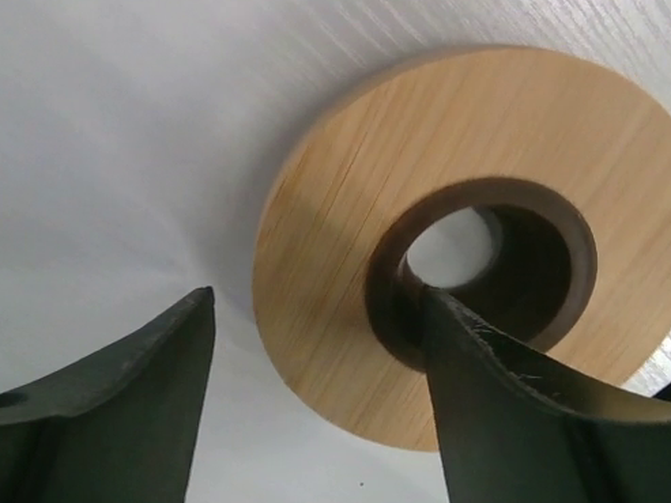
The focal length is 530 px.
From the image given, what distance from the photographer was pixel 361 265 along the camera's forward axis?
139mm

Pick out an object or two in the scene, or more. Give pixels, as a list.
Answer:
- wooden ring (482, 245)

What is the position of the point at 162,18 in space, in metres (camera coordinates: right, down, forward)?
(-0.043, -0.057, 0.127)

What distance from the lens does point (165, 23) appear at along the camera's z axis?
0.419 ft

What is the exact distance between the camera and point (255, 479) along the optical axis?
0.203m

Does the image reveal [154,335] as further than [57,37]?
No

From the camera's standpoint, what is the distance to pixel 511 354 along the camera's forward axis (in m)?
0.097

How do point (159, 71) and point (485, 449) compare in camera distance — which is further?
point (159, 71)

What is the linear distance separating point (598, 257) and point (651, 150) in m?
0.031

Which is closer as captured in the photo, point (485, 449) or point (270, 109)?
point (485, 449)

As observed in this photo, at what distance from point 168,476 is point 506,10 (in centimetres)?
13.4

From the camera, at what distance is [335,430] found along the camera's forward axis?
195 mm

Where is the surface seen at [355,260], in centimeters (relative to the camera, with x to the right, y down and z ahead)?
(0.5, 0.2, 13.8)

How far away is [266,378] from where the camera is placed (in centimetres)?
18.1

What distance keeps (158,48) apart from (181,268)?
6.3cm

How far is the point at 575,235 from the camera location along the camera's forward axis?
5.52 inches

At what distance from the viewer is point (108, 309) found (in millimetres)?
163

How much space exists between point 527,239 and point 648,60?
2.29 inches
